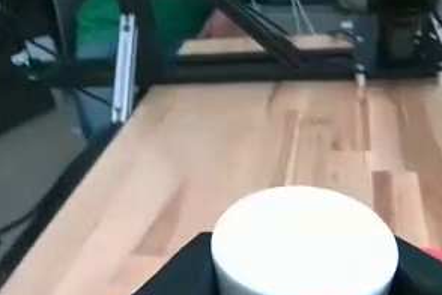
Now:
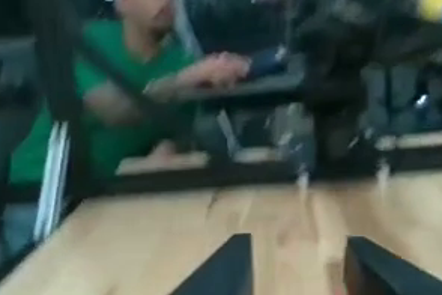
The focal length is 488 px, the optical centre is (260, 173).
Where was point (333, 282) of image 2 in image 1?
[380, 196]
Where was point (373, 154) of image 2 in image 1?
[435, 55]
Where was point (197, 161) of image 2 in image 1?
[258, 48]
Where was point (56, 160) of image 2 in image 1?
[127, 47]
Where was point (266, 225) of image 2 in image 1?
[322, 126]
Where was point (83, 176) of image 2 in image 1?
[151, 65]
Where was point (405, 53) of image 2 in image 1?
out of view
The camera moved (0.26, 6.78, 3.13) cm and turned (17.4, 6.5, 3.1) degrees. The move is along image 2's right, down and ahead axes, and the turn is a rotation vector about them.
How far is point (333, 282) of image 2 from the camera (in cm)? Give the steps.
In image 1: (380, 196)
Lens distortion: small
With the camera's turn undone = (380, 196) rotated by (-17.4, -6.5, -3.1) degrees = (333, 344)
Disparity in y = 344 - 282 = 62 px
Pixels from centre = 344 - 173 = 171 px
Depth = (focal length · move down - pixels from centre · move ahead) / disparity = (488 · 6.78 - 171 · 3.13) / 62 = (3308.64 - 535.23) / 62 = 2773.41 / 62 = 44.7 cm
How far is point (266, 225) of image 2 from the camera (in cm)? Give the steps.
In image 1: (322, 126)
Lens distortion: small
With the camera's turn undone = (322, 126) rotated by (-17.4, -6.5, -3.1) degrees = (268, 274)
Disparity in y = 274 - 225 = 49 px
Pixels from centre = 274 - 173 = 101 px
Depth = (focal length · move down - pixels from centre · move ahead) / disparity = (488 · 6.78 - 101 · 3.13) / 49 = (3308.64 - 316.13) / 49 = 2992.51 / 49 = 61.1 cm
